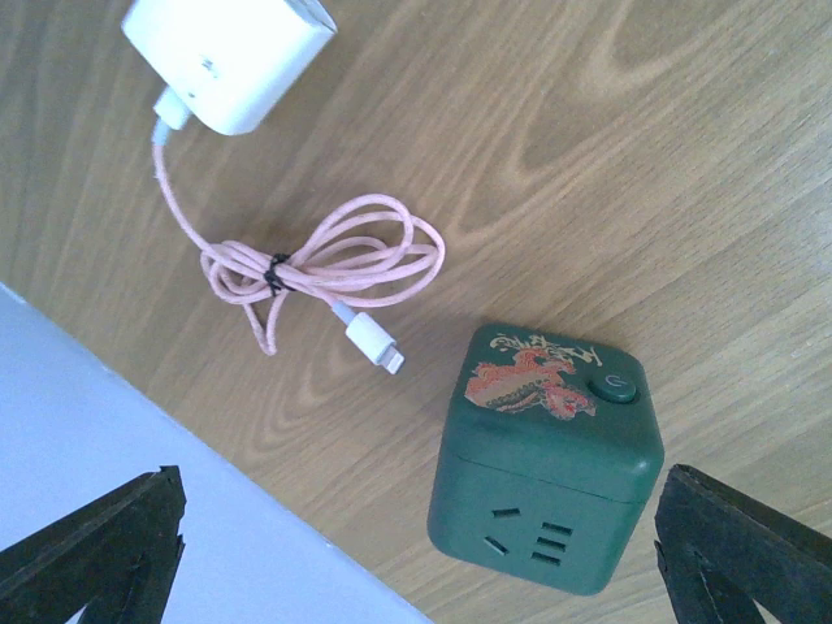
> Seen from in front of a backlit sign showing this photo, does the dark green cube adapter appear to the right or left of the white plug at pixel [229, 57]?
Right.
> To drag the white plug away from the dark green cube adapter, should I pull it leftward in the picture?
Yes.
> In standard image coordinates, where y grows downward, which of the dark green cube adapter or the white plug has the larger y value?
The dark green cube adapter.
